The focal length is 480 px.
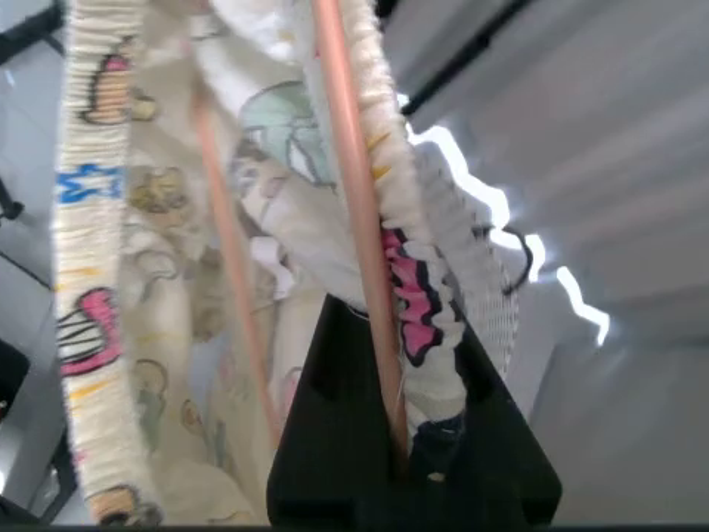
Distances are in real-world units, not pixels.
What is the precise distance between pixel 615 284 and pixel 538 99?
668 millimetres

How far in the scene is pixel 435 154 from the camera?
4.965 feet

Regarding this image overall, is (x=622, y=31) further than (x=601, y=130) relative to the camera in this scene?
No

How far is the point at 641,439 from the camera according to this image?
1212mm

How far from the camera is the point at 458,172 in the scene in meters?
1.524

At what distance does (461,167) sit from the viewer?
1.524m

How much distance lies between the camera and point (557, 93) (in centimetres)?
119.1

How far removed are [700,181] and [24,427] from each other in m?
1.457

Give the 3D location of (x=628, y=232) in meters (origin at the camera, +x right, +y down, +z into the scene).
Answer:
(0.775, -0.094, 1.358)

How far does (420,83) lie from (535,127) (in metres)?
0.352

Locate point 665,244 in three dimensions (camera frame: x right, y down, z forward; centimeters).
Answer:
(85.3, -5.9, 131.7)

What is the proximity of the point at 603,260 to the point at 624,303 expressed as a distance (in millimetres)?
195

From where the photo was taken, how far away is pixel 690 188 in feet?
3.833

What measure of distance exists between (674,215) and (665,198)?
56mm

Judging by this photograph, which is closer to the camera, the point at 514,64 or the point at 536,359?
the point at 514,64

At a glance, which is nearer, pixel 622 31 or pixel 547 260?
pixel 622 31

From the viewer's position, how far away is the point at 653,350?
1.365 meters

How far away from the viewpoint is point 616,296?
5.100 feet

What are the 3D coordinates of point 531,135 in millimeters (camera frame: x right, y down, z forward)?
(488, -361, 1325)

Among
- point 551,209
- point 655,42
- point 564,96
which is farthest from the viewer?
point 551,209

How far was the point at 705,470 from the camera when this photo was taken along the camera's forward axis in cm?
107.2

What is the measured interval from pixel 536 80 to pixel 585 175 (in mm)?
299

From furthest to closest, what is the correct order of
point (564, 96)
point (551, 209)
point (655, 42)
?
point (551, 209) → point (564, 96) → point (655, 42)
